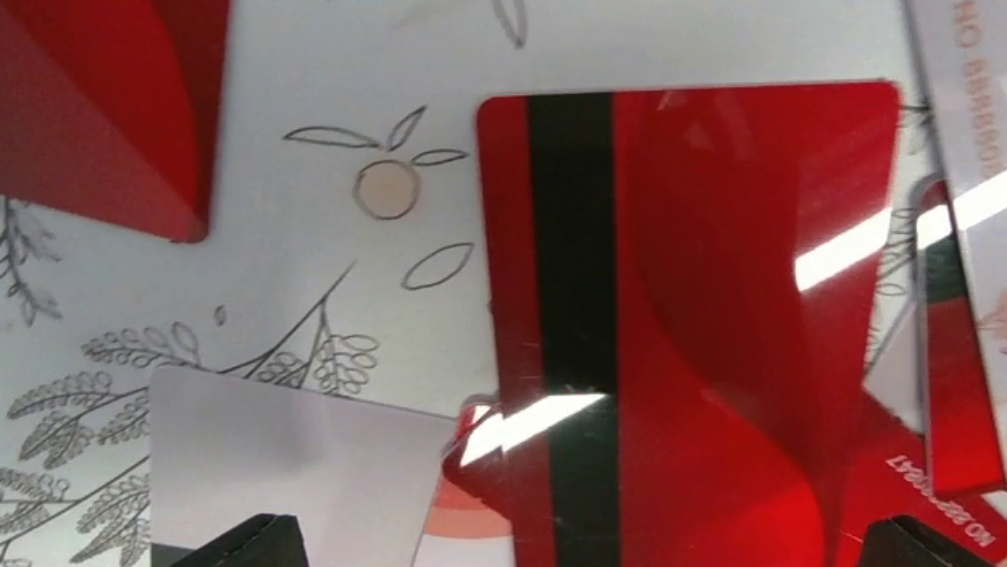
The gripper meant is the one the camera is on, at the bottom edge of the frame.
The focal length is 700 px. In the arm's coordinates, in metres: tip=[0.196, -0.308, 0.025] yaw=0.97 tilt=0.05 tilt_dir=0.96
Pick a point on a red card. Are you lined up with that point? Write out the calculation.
Red card: pixel (688, 201)
Where the gripper would land: (581, 468)
Error right in the image ≈ 0.015 m
Error up in the image ≈ 0.044 m
Image right, in the arm's axes = (cos(yaw), sin(yaw)) = (cos(0.97), sin(0.97)) = (0.565, 0.825)
Image up, in the arm's axes = (-sin(yaw), cos(yaw)) = (-0.825, 0.565)
Move = error right × image right + error up × image up = 0.015 × (0.565, 0.825) + 0.044 × (-0.825, 0.565) = (-0.028, 0.037) m
New position = tip + move = (0.196, -0.308) + (-0.028, 0.037) = (0.168, -0.271) m
Length of the move = √((-0.028)² + 0.037²) = 0.046 m
Lined up (within 0.02 m)? 0.046 ≥ 0.02, so no
